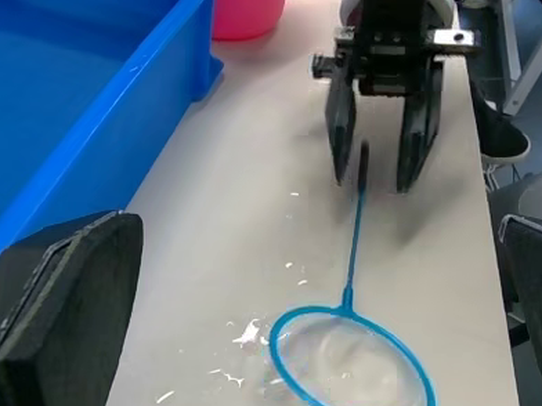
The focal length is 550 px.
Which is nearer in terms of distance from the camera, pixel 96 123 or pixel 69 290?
pixel 69 290

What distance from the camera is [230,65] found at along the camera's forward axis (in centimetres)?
38.2

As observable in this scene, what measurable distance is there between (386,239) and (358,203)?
0.028m

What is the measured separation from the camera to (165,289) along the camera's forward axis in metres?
0.255

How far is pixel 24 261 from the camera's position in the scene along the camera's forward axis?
0.073 m

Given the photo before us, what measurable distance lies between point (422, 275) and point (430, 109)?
9.1 centimetres

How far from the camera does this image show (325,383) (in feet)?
0.751

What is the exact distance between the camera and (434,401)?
22.6cm

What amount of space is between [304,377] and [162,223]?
10.8cm

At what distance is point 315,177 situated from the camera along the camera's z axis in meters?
0.316

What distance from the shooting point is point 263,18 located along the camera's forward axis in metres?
0.392

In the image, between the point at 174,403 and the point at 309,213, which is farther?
the point at 309,213

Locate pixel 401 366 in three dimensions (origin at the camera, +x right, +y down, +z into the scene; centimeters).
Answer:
(5.7, 7.2, 23.7)

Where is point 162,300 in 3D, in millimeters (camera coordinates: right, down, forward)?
(-50, 44, 251)

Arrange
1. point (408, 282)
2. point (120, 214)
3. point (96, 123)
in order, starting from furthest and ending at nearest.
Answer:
point (408, 282) > point (96, 123) > point (120, 214)

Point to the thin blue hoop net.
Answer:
(350,361)

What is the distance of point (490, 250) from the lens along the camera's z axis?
0.943 feet

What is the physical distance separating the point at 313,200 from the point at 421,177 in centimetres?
7.2
